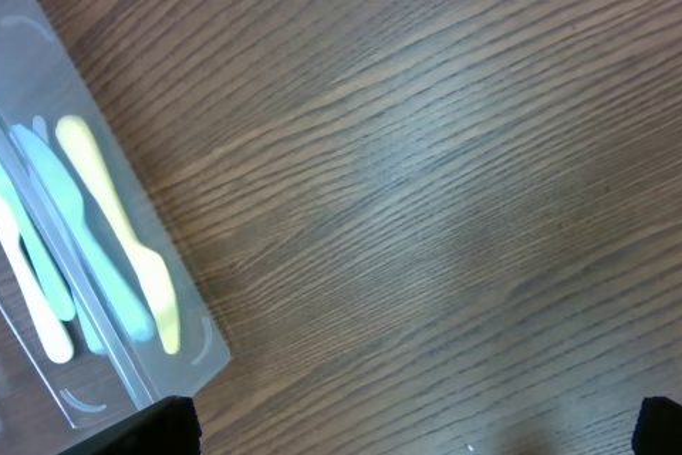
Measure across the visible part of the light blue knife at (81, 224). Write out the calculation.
Real size ≈ 17.2 cm
Endpoints: (26, 128), (148, 341)
Size in pixels = √((148 − 26)² + (341 − 128)²) = 245 px
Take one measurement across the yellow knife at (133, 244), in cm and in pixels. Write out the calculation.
Real size ≈ 16.8 cm
Endpoints: (67, 115), (180, 337)
Size in pixels = √((180 − 67)² + (337 − 115)²) = 249 px
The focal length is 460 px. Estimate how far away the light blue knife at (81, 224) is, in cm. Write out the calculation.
Depth = focal length × real size / size in pixels = 460 × 17.2 / 245 = 32.3 cm
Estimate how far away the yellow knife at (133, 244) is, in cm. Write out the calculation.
Depth = focal length × real size / size in pixels = 460 × 16.8 / 249 = 31.0 cm
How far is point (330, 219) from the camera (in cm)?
30.3
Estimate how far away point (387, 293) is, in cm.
30.5
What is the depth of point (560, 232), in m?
0.28
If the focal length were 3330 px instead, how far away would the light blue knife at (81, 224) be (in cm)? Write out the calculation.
Depth = focal length × real size / size in pixels = 3330 × 17.2 / 245 = 233.8 cm
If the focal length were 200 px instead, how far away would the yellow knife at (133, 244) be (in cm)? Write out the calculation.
Depth = focal length × real size / size in pixels = 200 × 16.8 / 249 = 13.5 cm
